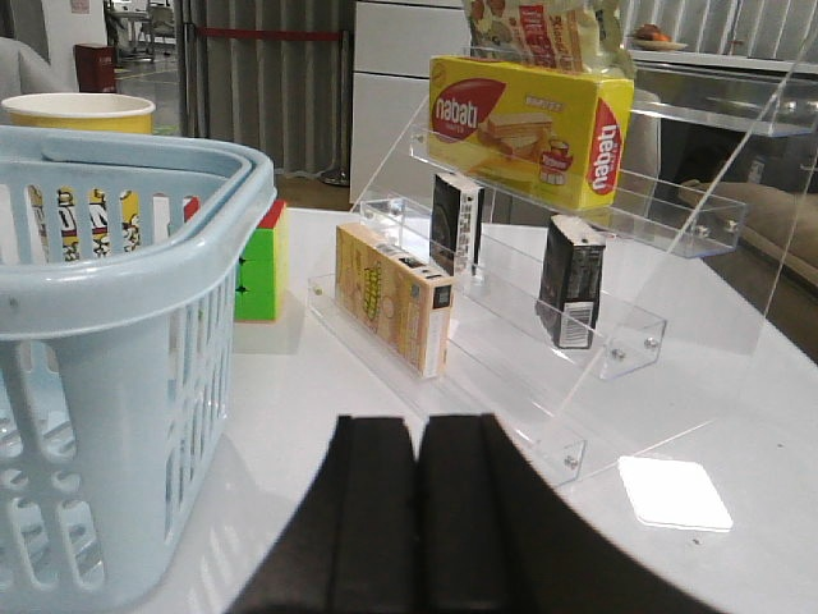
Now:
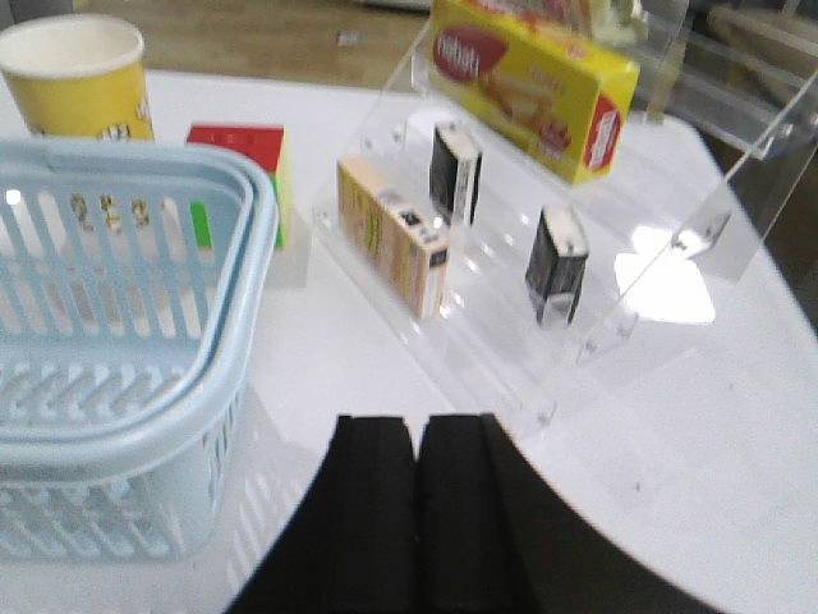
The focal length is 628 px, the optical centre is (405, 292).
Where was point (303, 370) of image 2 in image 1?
[289, 419]
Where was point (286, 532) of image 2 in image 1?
on the gripper
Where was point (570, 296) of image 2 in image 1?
[589, 304]
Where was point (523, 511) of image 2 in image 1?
on the gripper
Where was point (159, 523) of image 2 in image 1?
[93, 508]
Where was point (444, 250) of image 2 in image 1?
[448, 287]
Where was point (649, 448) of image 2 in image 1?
[702, 500]
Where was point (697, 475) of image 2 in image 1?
[764, 527]
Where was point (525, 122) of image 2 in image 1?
[525, 156]
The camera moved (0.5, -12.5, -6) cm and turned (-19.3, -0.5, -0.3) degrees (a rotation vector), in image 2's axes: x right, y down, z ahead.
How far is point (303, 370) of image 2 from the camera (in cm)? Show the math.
Same point in image 1: (289, 419)
Lens distortion: small
With the camera's turn undone = (289, 419) rotated by (19.3, 0.5, 0.3) degrees = (296, 205)
Disparity in y = 205 − 370 = -165 px
Pixels from centre = 205 − 292 = -87 px
Depth = (focal length × move down − pixels from centre × move ahead) ÷ disparity = (628 × (-12.5) − (-87) × (-6)) ÷ (-165) = (-7850 − 522) ÷ (-165) = -8372 ÷ (-165) = 50.7 cm
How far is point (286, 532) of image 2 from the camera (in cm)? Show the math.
Same point in image 1: it moves with the camera, so can't triangulate
Depth by eye ≈ 8.1 cm
